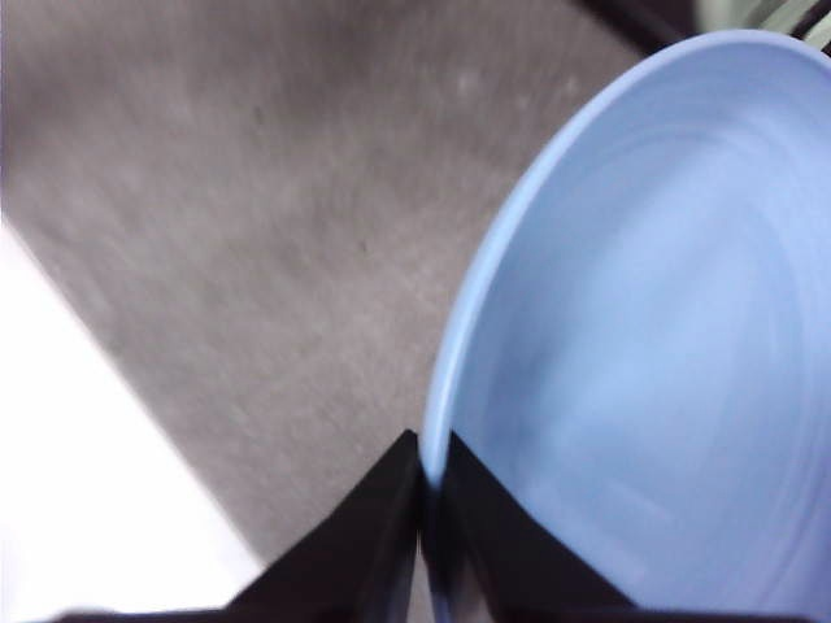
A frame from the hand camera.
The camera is 29.8 cm above the counter.
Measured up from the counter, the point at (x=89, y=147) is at 0.0 cm.
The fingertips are 17.2 cm off the counter.
